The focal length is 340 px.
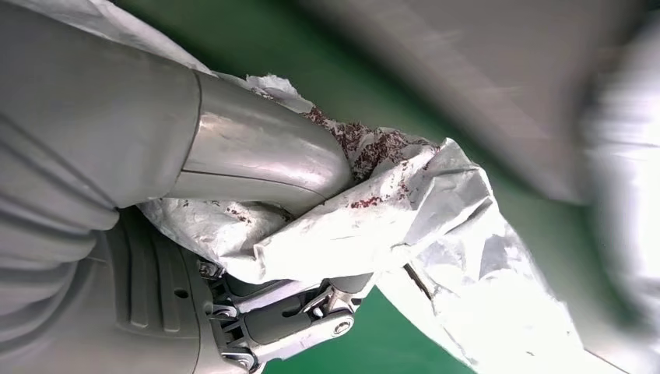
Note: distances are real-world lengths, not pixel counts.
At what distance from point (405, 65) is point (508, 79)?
0.06m

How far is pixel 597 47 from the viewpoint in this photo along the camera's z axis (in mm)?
184

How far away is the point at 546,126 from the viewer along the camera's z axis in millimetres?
191

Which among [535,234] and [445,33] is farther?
[535,234]

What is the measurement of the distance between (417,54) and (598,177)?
0.441 feet

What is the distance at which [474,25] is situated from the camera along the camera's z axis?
165 mm

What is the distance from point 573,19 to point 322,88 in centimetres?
14.4

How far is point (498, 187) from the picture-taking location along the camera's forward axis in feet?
0.65

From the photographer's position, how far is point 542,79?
184 mm

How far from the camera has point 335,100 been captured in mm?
168

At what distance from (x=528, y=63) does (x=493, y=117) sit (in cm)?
3.5

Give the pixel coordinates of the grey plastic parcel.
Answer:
(436, 226)

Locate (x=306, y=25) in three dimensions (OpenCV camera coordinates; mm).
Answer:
(-10, -75, 150)

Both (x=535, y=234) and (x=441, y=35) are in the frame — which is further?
(x=535, y=234)

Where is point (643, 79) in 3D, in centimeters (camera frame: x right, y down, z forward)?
(16.5, -5.9, 17.5)

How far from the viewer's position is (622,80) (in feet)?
0.59

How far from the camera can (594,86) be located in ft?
0.61
